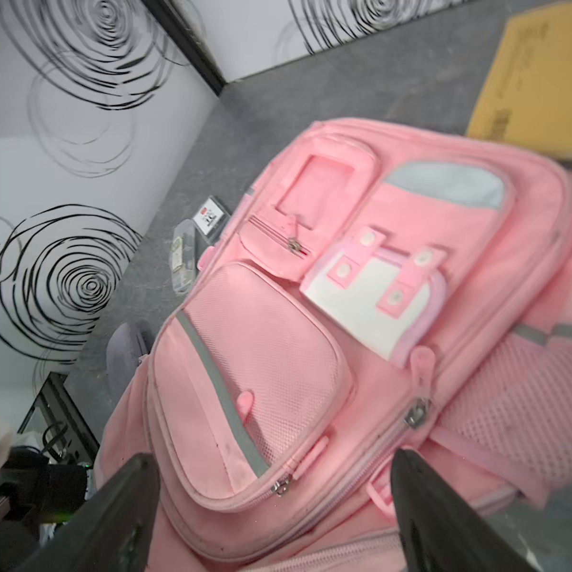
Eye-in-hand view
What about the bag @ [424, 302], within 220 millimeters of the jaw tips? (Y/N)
Y.

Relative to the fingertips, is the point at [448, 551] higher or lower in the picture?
Lower.

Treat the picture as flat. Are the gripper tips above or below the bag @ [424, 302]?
Below.

